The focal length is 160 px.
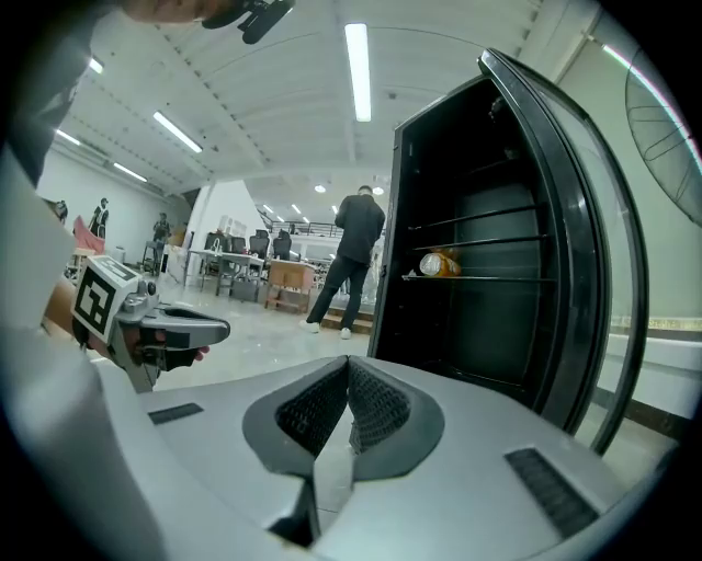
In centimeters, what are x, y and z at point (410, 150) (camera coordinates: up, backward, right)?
(40.3, -42.9, 19.2)

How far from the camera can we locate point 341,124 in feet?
6.45

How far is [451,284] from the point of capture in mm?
519

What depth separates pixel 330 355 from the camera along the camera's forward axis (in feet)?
3.60

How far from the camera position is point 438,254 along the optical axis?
0.35m

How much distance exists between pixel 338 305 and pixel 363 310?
0.37 metres

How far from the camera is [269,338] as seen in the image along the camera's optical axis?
1.21 m

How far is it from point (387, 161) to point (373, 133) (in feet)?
2.03

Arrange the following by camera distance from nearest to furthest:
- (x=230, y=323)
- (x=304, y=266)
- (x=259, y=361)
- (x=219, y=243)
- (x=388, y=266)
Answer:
1. (x=388, y=266)
2. (x=259, y=361)
3. (x=230, y=323)
4. (x=304, y=266)
5. (x=219, y=243)

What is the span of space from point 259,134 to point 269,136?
0.19m

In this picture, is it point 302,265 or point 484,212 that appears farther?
point 302,265

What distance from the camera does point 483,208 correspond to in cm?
44.9

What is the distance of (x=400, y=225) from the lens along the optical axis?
397 mm

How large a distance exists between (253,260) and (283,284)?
77.1cm

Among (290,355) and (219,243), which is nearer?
(290,355)

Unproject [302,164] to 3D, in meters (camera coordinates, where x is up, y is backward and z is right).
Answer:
(2.213, -2.790, -0.940)

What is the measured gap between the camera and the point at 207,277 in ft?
9.26
